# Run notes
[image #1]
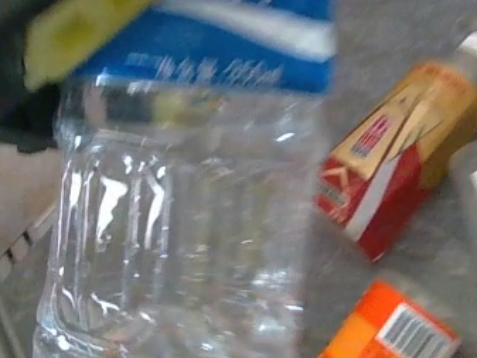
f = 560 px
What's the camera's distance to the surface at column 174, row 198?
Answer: Around 12.2 cm
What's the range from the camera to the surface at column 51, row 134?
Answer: Around 14.1 cm
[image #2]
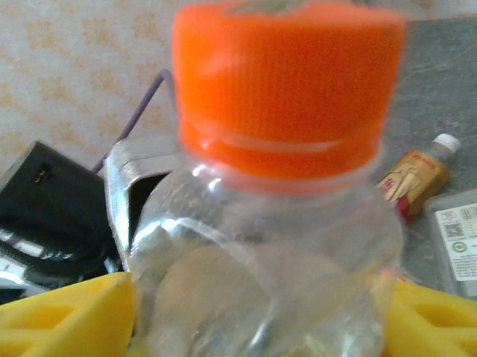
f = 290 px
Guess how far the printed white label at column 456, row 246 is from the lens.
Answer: Around 32.3 cm
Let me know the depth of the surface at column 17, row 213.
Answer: Around 15.9 cm
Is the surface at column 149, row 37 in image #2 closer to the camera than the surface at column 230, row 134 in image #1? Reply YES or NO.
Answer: NO
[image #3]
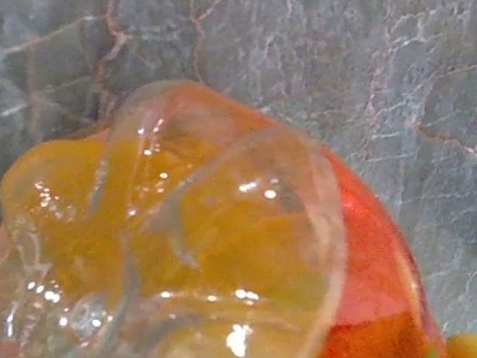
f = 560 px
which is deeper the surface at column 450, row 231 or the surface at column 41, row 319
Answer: The surface at column 450, row 231
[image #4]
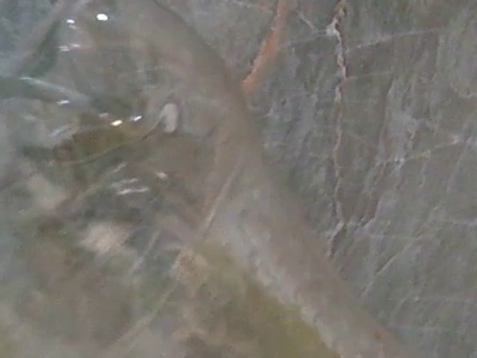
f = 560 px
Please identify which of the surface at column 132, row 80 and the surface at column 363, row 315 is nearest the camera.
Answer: The surface at column 132, row 80
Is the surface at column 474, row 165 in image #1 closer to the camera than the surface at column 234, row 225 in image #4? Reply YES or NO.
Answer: NO
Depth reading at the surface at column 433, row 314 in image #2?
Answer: Around 7.1 cm
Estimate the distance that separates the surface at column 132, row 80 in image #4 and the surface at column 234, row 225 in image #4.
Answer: Around 4.0 cm
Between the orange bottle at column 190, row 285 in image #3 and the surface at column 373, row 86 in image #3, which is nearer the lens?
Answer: The orange bottle at column 190, row 285 in image #3
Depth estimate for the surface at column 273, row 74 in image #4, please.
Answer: Around 12.6 cm
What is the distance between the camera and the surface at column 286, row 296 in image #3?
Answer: Around 7.1 cm
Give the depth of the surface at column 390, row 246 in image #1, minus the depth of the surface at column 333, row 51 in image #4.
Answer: 27.1 cm
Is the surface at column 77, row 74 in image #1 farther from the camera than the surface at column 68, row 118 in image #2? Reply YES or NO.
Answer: NO
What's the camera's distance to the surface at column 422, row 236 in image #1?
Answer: Around 39.3 cm
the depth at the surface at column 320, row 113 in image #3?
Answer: Around 11.2 cm
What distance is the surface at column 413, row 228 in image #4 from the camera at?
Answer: Around 15.1 cm
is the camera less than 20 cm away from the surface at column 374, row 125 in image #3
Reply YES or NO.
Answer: YES
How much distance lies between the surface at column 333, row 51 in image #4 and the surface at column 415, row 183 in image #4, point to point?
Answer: Around 4.3 cm
